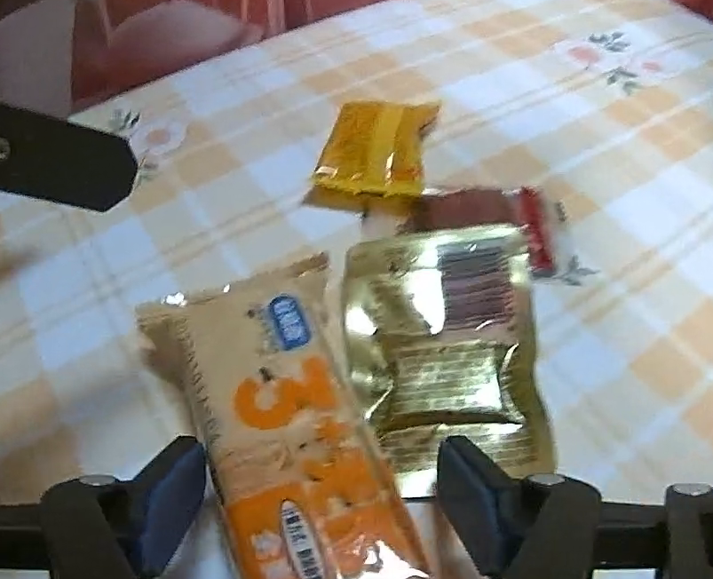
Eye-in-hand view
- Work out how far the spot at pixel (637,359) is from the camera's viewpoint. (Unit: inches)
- Roughly 7.8 in.
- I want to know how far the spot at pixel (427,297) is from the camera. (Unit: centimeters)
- Roughly 20.5 cm.
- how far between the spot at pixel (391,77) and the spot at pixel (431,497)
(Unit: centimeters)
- Roughly 21.4 cm.
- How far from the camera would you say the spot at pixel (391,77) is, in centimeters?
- Roughly 31.4 cm.
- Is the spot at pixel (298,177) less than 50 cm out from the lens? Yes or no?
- Yes.
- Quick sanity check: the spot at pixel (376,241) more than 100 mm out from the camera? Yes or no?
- Yes.
